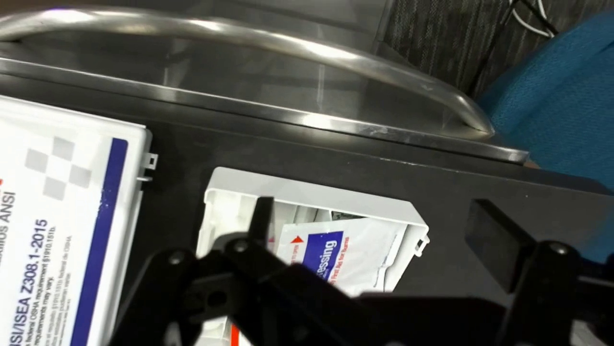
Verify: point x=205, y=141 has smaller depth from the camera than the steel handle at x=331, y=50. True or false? true
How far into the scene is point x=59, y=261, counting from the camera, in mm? about 248mm
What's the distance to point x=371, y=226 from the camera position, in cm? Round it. about 32cm
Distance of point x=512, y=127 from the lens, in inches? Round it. about 28in
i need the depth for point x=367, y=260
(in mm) about 334mm
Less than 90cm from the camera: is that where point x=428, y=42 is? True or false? false
